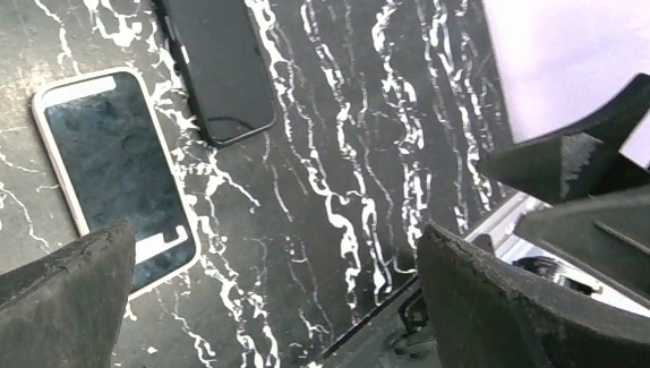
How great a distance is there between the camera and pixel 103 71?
0.313 meters

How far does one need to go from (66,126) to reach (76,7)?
0.083 m

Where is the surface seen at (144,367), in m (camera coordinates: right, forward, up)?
(-0.129, 0.341, -0.131)

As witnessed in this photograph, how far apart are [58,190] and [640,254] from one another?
330 mm

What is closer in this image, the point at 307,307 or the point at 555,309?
the point at 555,309

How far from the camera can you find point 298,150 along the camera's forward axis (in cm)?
44.8

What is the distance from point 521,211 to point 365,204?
0.350 metres

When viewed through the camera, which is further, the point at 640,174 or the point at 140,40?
the point at 140,40

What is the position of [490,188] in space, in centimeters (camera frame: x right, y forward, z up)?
(22.5, 69.1, -0.6)

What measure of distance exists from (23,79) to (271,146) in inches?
7.86

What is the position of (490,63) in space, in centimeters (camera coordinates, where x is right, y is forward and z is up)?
(23.0, 70.0, 16.8)

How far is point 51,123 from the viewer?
29.3cm

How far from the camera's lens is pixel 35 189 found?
29.2 cm

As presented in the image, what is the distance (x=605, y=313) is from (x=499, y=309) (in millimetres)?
19

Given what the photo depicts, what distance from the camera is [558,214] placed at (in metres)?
0.248

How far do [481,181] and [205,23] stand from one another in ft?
1.460

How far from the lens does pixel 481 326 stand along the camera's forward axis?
0.105m

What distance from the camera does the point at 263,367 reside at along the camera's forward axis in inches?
16.31

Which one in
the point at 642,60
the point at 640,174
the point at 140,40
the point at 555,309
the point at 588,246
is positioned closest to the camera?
the point at 555,309

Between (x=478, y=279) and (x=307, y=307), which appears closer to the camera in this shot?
(x=478, y=279)

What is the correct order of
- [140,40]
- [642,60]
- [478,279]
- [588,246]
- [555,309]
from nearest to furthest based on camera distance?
1. [555,309]
2. [478,279]
3. [588,246]
4. [140,40]
5. [642,60]

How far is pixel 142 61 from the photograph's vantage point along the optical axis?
344mm

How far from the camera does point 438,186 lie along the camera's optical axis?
602mm
